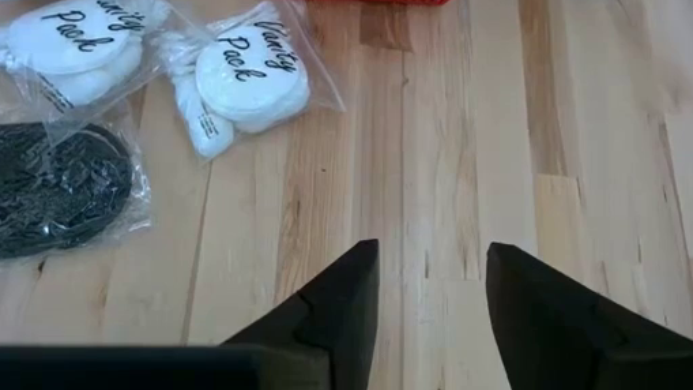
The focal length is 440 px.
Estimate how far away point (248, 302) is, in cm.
25.3
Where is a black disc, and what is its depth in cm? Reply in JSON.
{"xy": [41, 194], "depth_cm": 23.0}
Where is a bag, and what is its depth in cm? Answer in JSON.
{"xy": [249, 78], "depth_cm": 26.0}
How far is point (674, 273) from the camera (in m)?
0.33
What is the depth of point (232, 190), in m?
0.27
